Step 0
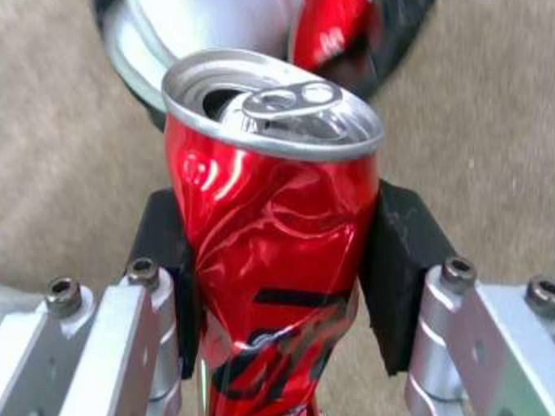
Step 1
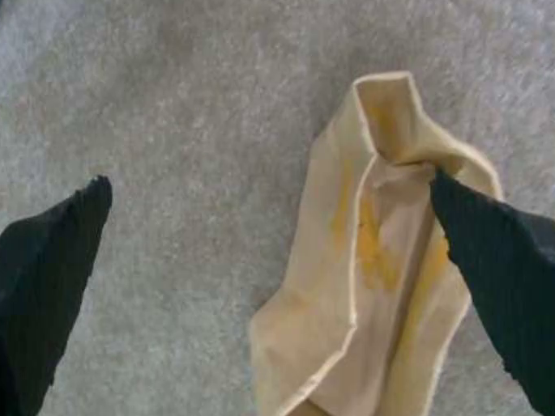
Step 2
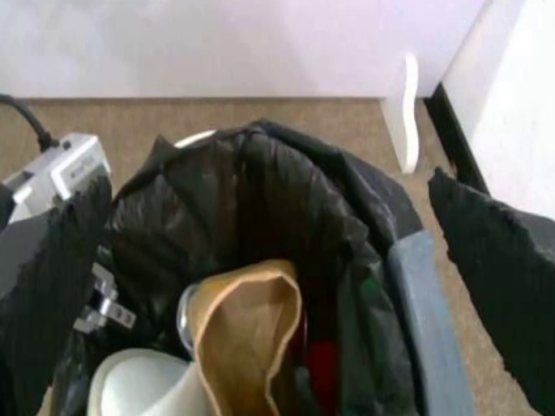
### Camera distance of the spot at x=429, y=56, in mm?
772 mm

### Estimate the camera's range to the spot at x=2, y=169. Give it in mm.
600 mm

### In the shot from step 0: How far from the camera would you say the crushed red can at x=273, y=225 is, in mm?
93 mm

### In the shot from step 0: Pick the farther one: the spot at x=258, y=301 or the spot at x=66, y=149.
the spot at x=66, y=149

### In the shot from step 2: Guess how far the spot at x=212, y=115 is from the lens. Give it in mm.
713 mm

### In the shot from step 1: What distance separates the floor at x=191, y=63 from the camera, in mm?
308 mm

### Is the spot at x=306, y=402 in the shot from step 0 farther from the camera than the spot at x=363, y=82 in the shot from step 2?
no

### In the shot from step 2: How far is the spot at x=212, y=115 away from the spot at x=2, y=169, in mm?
353 mm

